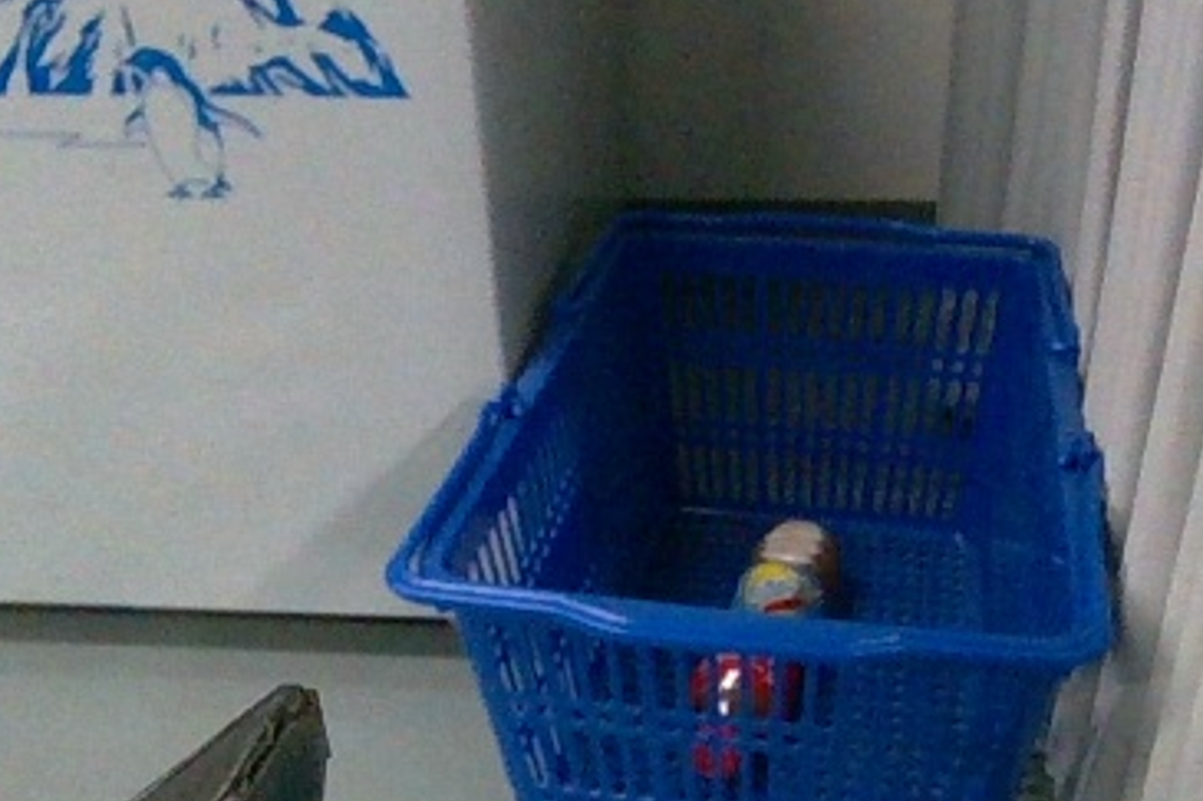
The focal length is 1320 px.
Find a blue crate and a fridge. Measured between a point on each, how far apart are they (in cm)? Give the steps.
Blue crate: pixel (716, 413), depth ≈ 99.5 cm
Fridge: pixel (153, 24), depth ≈ 66.4 cm
Offset across the image ≈ 33.9 cm
Depth offset = 99.5 - 66.4 = 33.1 cm
Straight-line distance = √(offset across the image² + depth offset²) = √(33.9² + 33.1²) = 47.4 cm
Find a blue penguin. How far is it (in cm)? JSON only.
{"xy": [173, 113], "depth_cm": 68.8}
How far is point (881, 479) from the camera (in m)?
1.006
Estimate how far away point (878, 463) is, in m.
0.999
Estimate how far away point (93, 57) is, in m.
0.673
